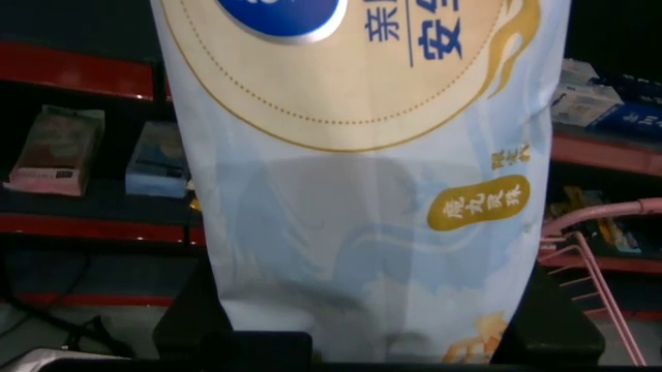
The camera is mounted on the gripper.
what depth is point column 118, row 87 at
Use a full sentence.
The camera is separated from point column 118, row 87 by 14.7 in.
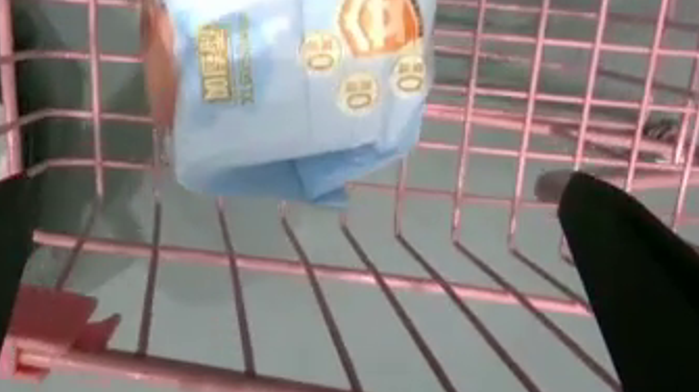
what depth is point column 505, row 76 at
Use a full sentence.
The camera is separated from point column 505, row 76 by 33.2 in.
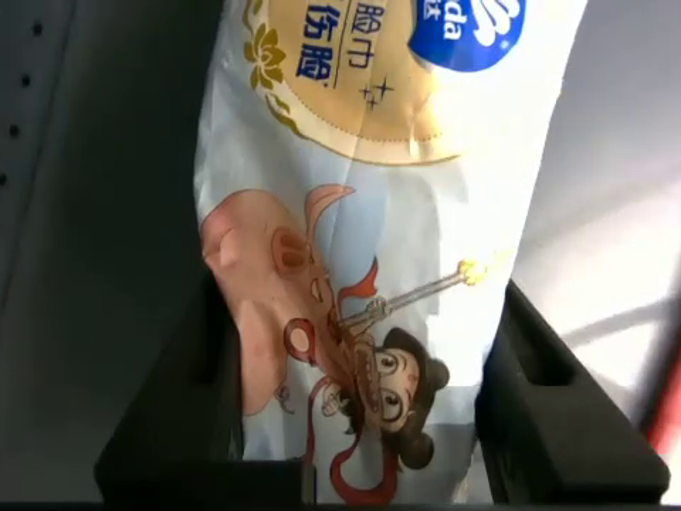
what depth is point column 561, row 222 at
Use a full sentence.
The camera is separated from point column 561, row 222 by 7.1 in.
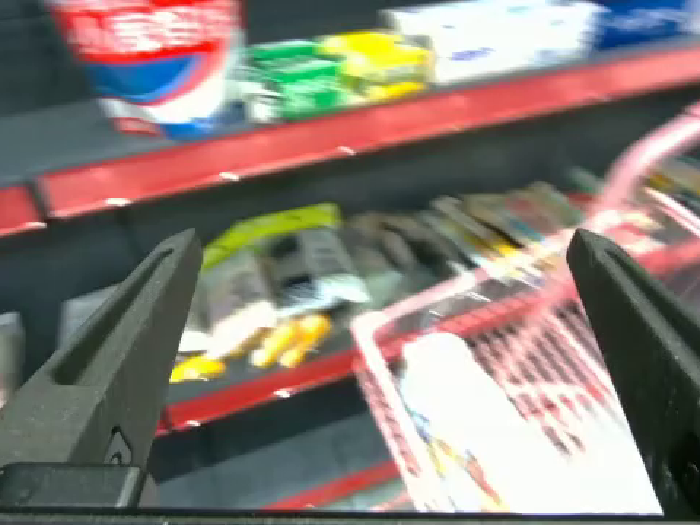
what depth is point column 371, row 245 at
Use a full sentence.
The camera is separated from point column 371, row 245 by 34.6 in.
